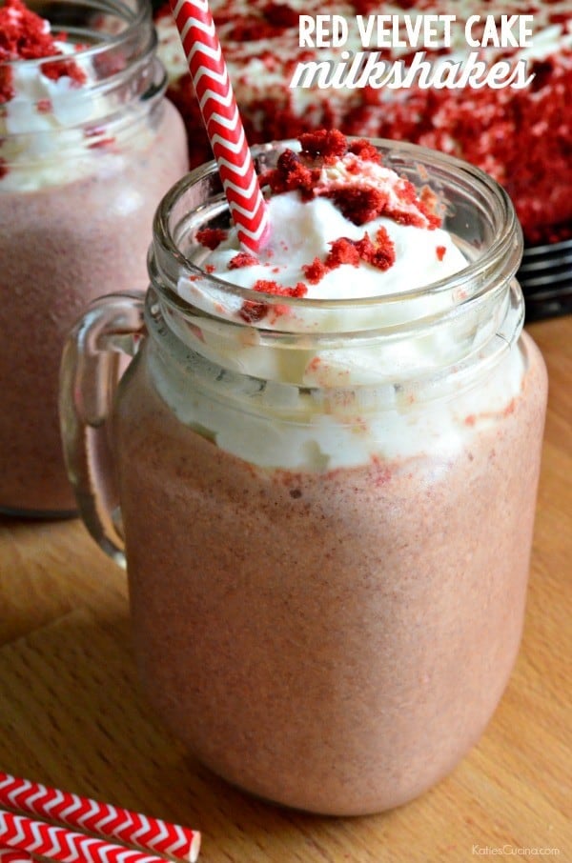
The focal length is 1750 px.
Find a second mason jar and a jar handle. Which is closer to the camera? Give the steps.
Second mason jar: at (318, 504), depth ≈ 32.7 cm
Jar handle: at (95, 407), depth ≈ 39.8 cm
Compare the depths: 32.7 < 39.8
Closer to the camera: second mason jar
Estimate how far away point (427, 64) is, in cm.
51.4
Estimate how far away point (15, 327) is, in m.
0.440
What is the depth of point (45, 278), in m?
0.435
